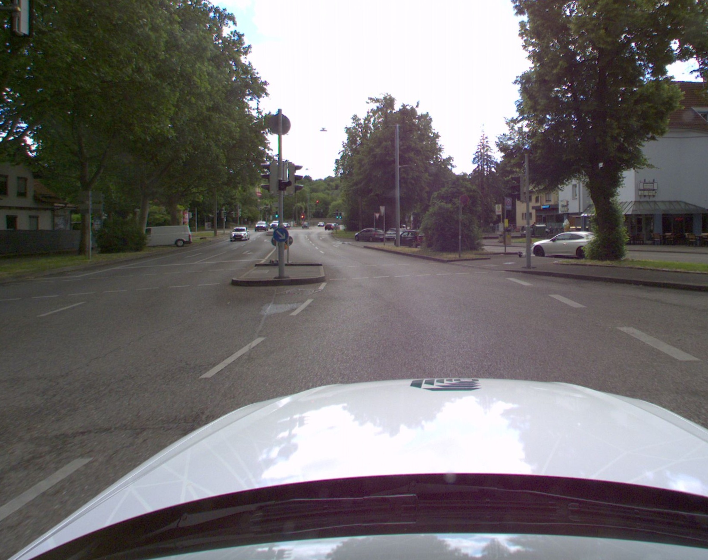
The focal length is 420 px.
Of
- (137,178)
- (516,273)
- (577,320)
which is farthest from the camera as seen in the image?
(137,178)

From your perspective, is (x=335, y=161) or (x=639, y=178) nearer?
(x=639, y=178)

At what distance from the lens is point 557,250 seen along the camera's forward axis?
20.8 meters

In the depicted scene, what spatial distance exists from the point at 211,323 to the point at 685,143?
3467 cm

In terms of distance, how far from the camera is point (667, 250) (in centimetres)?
2220

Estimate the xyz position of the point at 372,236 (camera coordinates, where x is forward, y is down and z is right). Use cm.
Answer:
(4603, -473, 239)

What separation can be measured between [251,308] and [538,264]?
419 inches

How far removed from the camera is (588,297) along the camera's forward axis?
8.23 m

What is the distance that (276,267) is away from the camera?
16528 millimetres

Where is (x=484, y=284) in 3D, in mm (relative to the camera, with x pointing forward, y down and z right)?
(10559, 142, 3447)

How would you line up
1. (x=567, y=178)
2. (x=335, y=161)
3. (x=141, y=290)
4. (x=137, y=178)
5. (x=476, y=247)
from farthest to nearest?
(x=335, y=161), (x=137, y=178), (x=476, y=247), (x=567, y=178), (x=141, y=290)

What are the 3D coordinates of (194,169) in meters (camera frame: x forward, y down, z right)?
(40.29, -10.03, -13.77)

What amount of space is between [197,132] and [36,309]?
18723 mm

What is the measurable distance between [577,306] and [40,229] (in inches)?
1522

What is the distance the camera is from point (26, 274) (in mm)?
17578

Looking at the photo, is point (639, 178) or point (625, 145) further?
point (639, 178)

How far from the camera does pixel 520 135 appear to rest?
14.9 meters

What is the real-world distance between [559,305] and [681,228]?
122ft

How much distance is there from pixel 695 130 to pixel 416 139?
42013 millimetres

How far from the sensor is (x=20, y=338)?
289 inches

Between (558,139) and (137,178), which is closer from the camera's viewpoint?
(558,139)

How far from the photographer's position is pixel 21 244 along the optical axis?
1230 inches

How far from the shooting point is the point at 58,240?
35.0m
